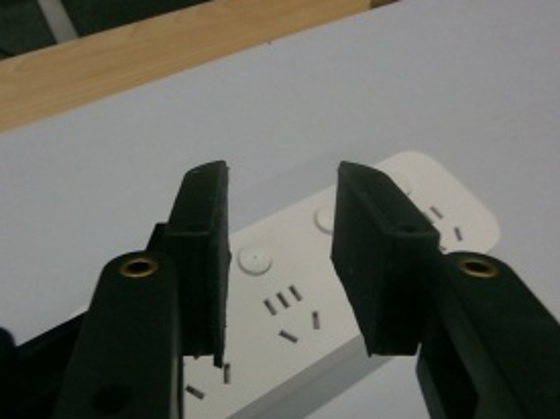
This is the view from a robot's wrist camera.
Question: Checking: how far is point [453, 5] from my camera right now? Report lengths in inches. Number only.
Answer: 15.7

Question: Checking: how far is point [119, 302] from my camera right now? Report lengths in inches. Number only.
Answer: 2.6

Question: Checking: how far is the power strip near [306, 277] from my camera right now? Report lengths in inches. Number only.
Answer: 7.7

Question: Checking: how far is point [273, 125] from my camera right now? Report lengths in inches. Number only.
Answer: 11.5

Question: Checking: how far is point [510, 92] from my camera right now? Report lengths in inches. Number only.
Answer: 13.2

